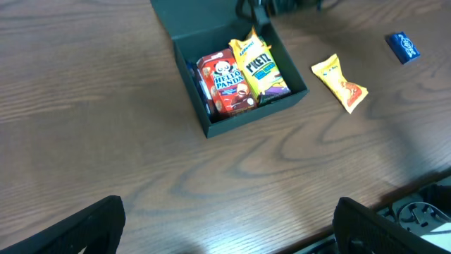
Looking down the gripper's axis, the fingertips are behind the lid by 431 mm.
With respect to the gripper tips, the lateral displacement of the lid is 77 mm to the left.
